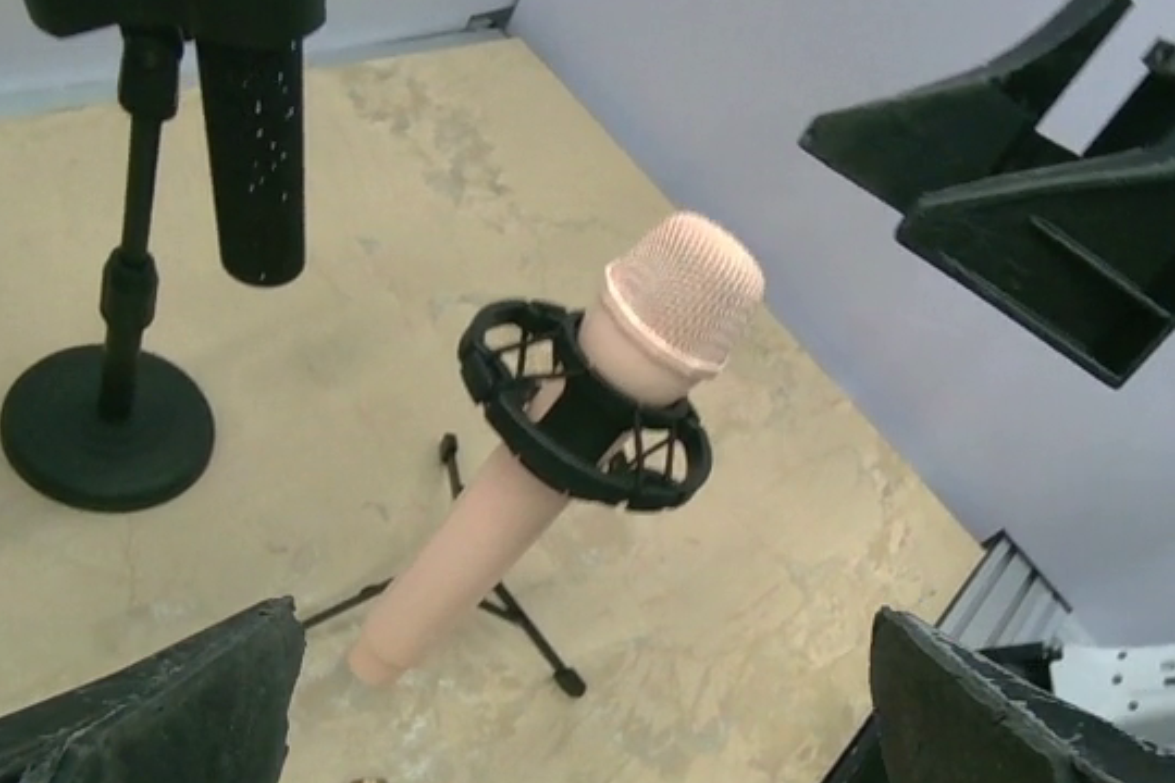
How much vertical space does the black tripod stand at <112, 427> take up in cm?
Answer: 27.3
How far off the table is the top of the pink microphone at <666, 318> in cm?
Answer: 36.7
